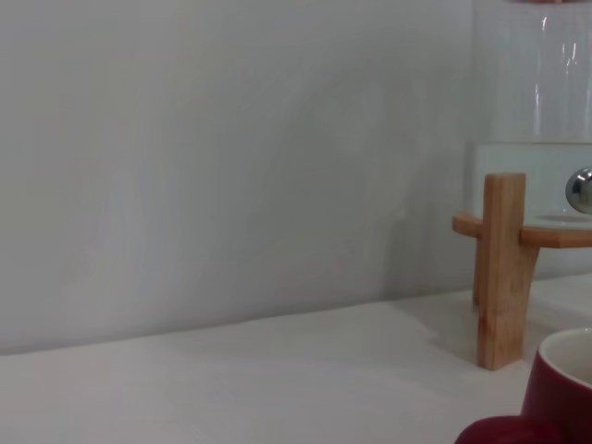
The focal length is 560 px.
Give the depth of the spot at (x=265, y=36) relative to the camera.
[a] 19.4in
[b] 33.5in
[a] 19.4in
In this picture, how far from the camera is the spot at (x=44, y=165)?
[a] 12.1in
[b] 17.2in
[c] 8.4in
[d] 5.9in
[b] 17.2in
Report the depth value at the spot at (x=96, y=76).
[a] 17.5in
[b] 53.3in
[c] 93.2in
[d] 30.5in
[a] 17.5in
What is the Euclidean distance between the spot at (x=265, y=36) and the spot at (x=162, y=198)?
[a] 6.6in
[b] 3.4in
[a] 6.6in
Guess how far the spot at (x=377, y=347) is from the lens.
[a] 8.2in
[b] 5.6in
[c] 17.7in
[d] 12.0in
[c] 17.7in
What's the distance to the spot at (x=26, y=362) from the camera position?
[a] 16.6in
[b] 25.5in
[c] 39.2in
[a] 16.6in
